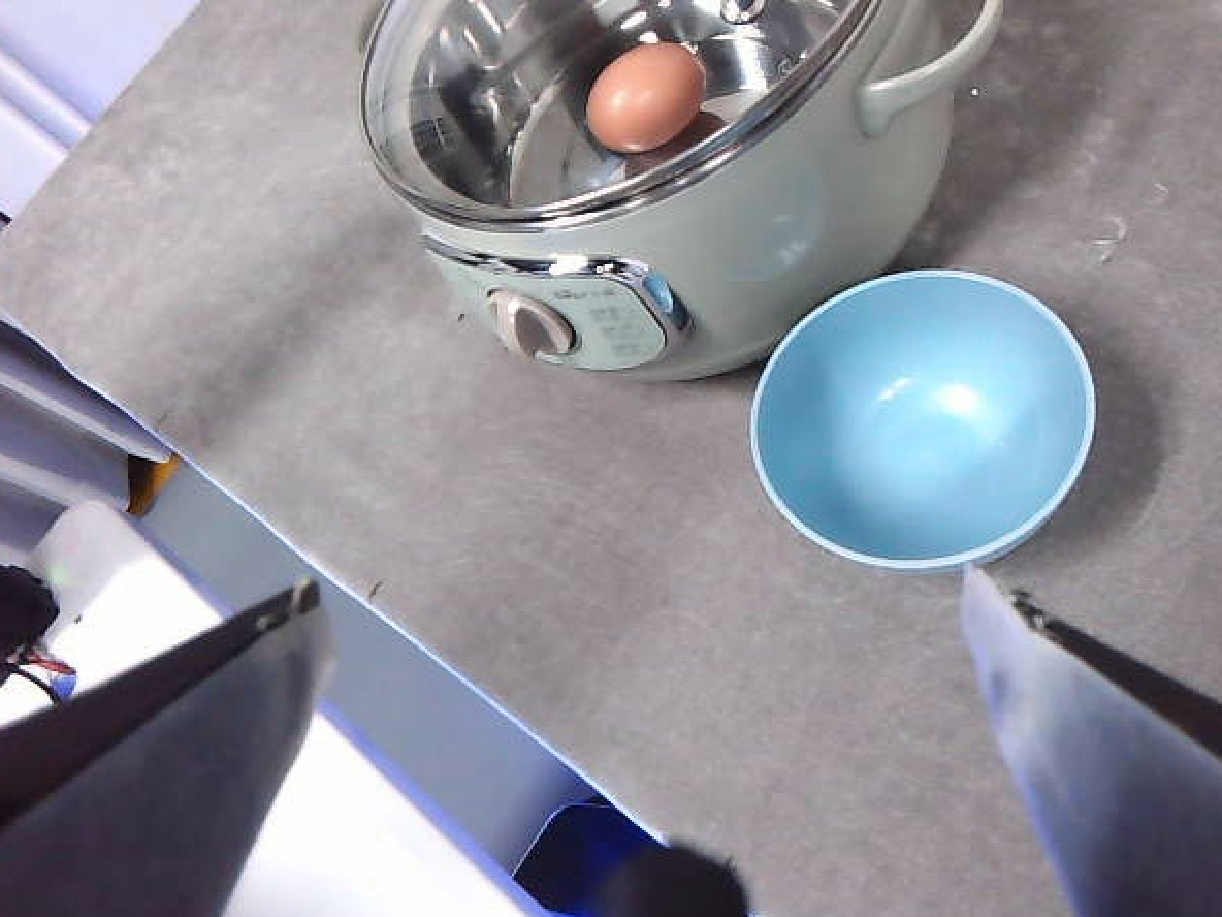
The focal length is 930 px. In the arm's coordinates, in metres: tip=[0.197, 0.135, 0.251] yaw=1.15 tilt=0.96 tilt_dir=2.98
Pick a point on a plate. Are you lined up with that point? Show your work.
Plate: at (1012, 345)
Spot straight below the gripper: (877, 839)
Offset right in the picture ~ 0.073 m
Offset up in the picture ~ 0.158 m
Picture right, in the arm's axes = (cos(yaw), sin(yaw)) = (cos(1.15), sin(1.15)) = (0.408, 0.913)
Picture up, in the arm's axes = (-sin(yaw), cos(yaw)) = (-0.913, 0.408)
Move = offset right * picture right + offset up * picture up = 0.073 * (0.408, 0.913) + 0.158 * (-0.913, 0.408) = (-0.114, 0.131) m
New position = tip + move = (0.197, 0.135) + (-0.114, 0.131) = (0.083, 0.266) m
Length of the move = sqrt((-0.114)**2 + 0.131**2) = 0.174 m
Lined up (within 0.02 m)? 0.174 >= 0.02, so no
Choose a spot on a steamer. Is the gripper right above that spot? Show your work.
Steamer: at (785, 242)
Spot straight below the gripper: (877, 839)
Offset right in the picture ~ -0.001 m
Offset up in the picture ~ 0.195 m
Picture right, in the arm's axes = (cos(yaw), sin(yaw)) = (cos(1.15), sin(1.15)) = (0.408, 0.913)
Picture up, in the arm's axes = (-sin(yaw), cos(yaw)) = (-0.913, 0.408)
Move = offset right * picture right + offset up * picture up = -0.001 * (0.408, 0.913) + 0.195 * (-0.913, 0.408) = (-0.178, 0.079) m
New position = tip + move = (0.197, 0.135) + (-0.178, 0.079) = (0.019, 0.214) m
Length of the move = sqrt((-0.178)**2 + 0.079**2) = 0.195 m
Lined up (within 0.02 m)? 0.195 >= 0.02, so no
